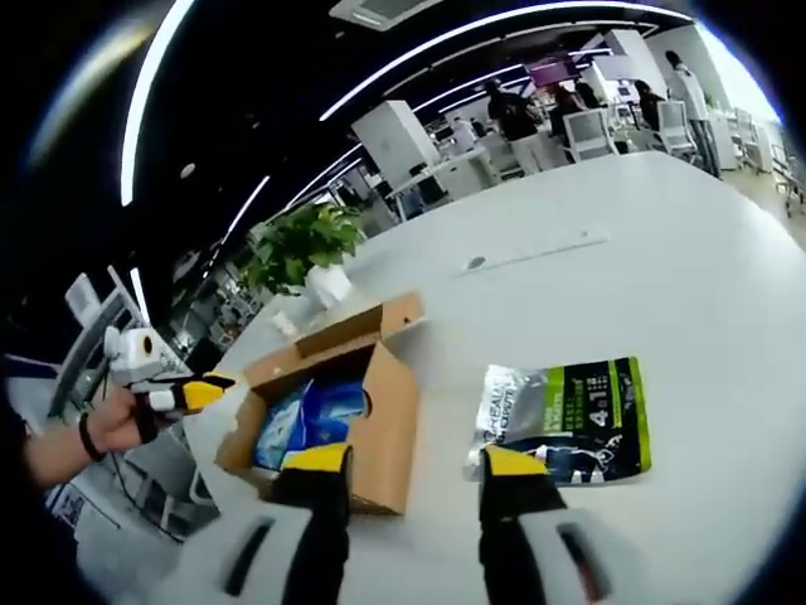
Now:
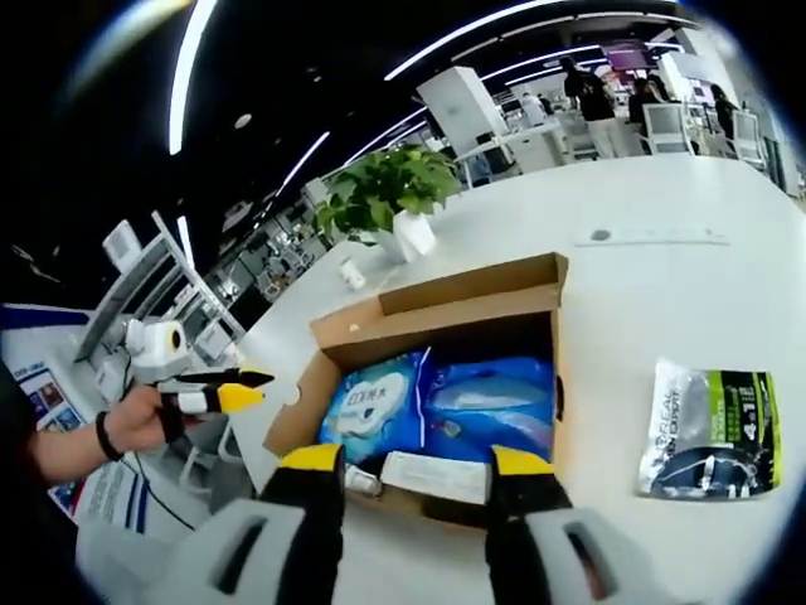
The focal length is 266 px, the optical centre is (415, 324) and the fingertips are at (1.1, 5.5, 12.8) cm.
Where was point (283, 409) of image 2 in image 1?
[227, 434]
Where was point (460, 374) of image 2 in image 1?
[333, 396]
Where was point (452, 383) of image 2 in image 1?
[328, 403]
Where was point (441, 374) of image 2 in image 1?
[321, 398]
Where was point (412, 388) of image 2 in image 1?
[300, 409]
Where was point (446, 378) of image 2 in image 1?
[324, 400]
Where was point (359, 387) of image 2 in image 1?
[278, 414]
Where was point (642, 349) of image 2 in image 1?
[485, 360]
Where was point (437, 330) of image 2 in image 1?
[313, 367]
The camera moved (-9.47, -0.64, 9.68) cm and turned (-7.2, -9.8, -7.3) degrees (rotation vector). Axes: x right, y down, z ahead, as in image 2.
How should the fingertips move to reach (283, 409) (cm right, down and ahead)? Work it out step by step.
Same point in image 1: (227, 434)
Lens distortion: too large to triangulate
Depth by eye ≈ 28.3 cm
Right of the camera ≈ -15.9 cm
Down from the camera ≈ 10.2 cm
From the fingertips = (right, down, depth) - fingertips = (-15.9, 10.2, 28.3) - (1.1, 5.5, 12.8) = (-17.0, 4.7, 15.5) cm
Between the fingers? no
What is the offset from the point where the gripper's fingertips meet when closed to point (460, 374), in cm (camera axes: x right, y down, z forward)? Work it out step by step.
Same point in image 1: (333, 396)
Lens distortion: too large to triangulate
Depth by eye ≈ 21.9 cm
Right of the camera = (x - centre x) · depth / focal length = (460 - 415) · 21.9 / 266 = 3.7 cm
Down from the camera = (y - centre y) · depth / focal length = (374 - 324) · 21.9 / 266 = 4.1 cm
From the fingertips = (right, down, depth) - fingertips = (3.7, 4.1, 21.9) - (1.1, 5.5, 12.8) = (2.6, -1.4, 9.1) cm
Between the fingers? no
